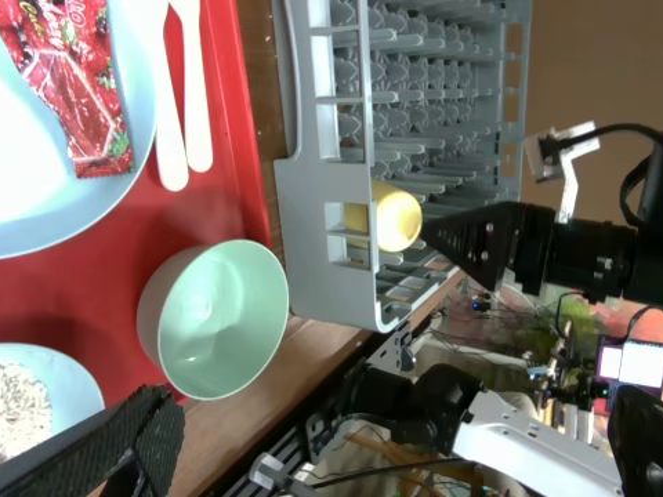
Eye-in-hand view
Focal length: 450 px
To bring the red wrapper within the gripper's grasp, should the gripper travel toward the camera image's right side?
no
On which side of the red wrapper, left or right as the camera sees it, should a brace go so it doesn't tip when the gripper pushes it sideways?
left
